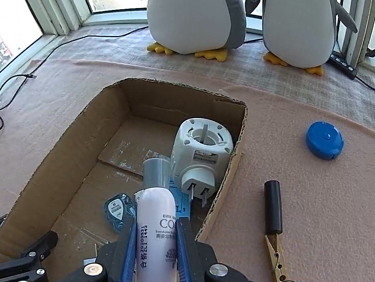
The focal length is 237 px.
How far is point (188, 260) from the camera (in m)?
0.086
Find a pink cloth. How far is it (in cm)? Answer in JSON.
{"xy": [345, 242], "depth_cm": 16.8}
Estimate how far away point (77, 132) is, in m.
0.252
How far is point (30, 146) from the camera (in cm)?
34.2
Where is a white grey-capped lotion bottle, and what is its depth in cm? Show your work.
Location: (156, 242)
Endpoints: (137, 226), (174, 226)
Size in the image = 174 - 137 = 37 px
True size: about 1.8 cm
Distance = focal length * true size / size in the image = 237 * 1.8 / 37 = 11.5 cm
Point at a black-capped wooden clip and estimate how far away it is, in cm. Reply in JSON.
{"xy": [274, 219], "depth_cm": 19.0}
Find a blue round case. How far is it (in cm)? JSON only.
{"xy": [325, 140], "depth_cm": 21.9}
